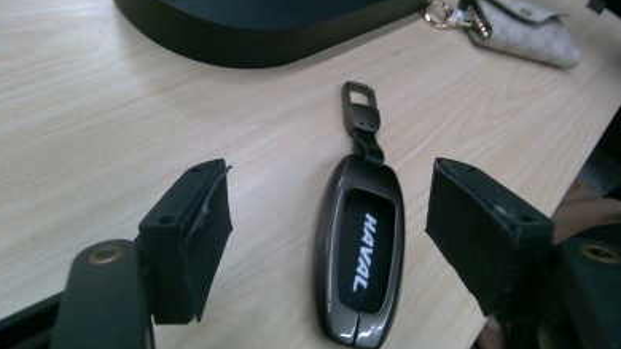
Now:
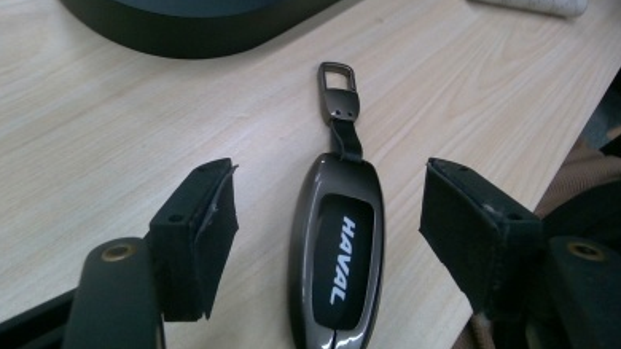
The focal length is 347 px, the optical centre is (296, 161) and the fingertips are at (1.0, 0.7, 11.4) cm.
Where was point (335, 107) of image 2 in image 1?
[358, 119]
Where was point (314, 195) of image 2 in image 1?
[340, 189]
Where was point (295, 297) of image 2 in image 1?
[321, 280]
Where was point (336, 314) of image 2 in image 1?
[359, 300]
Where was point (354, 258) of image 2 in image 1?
[376, 251]
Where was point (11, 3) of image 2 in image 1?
[79, 8]
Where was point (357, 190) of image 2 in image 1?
[380, 188]
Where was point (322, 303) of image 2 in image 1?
[345, 289]
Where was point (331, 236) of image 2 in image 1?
[355, 229]
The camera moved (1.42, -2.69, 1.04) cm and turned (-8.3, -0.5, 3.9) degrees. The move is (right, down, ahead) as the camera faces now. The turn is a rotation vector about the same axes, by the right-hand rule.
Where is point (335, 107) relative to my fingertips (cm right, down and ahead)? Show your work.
Same point in image 1: (358, 119)
Lens distortion: small
Without the rotation = (358, 119) rotated by (8.3, 0.5, -3.9) degrees = (358, 62)
Shift in y = 62 - 107 = -45 px
Pixels from centre = 62 - 161 = -99 px
Depth = (focal length * move down - pixels from centre * move ahead) / shift = (347 * (-2.69) - (-99) * 1.04) / (-45) = (-933.43 - (-102.96)) / (-45) = -830.47 / (-45) = 18.5 cm
Right of the camera = (x - centre x) * depth / focal length = (335 - 296) * 18.5 / 347 = 2.1 cm
Down from the camera = (y - centre y) * depth / focal length = (107 - 161) * 18.5 / 347 = -2.9 cm
From the fingertips = (right, down, depth) - fingertips = (2.1, -2.9, 18.5) - (1.0, 0.7, 11.4) = (1.1, -3.6, 7.1) cm
Would the fingertips close on that exact spot? no
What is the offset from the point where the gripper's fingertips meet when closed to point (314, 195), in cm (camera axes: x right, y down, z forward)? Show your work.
Same point in image 1: (340, 189)
Lens distortion: small
Without the rotation = (340, 189) rotated by (8.3, 0.5, -3.9) degrees = (343, 136)
Shift in y = 136 - 195 = -59 px
Pixels from centre = 136 - 161 = -25 px
Depth = (focal length * move down - pixels from centre * move ahead) / shift = (347 * (-2.69) - (-25) * 1.04) / (-59) = (-933.43 - (-26)) / (-59) = -907.43 / (-59) = 15.4 cm
Right of the camera = (x - centre x) * depth / focal length = (314 - 296) * 15.4 / 347 = 0.8 cm
Down from the camera = (y - centre y) * depth / focal length = (195 - 161) * 15.4 / 347 = 1.5 cm
From the fingertips = (right, down, depth) - fingertips = (0.8, 1.5, 15.4) - (1.0, 0.7, 11.4) = (-0.2, 0.8, 4.0) cm
Would the fingertips close on that exact spot? no
